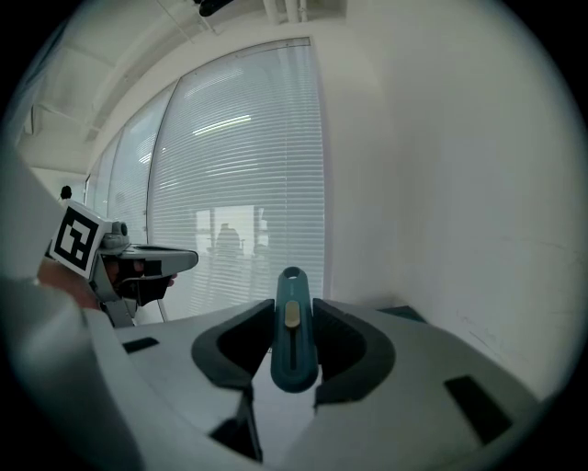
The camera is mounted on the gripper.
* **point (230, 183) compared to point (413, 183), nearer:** point (413, 183)
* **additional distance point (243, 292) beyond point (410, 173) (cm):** 22.3
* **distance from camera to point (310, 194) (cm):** 50.7
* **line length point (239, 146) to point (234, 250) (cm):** 46.1
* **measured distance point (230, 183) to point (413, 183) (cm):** 69.3
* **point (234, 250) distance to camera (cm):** 57.3
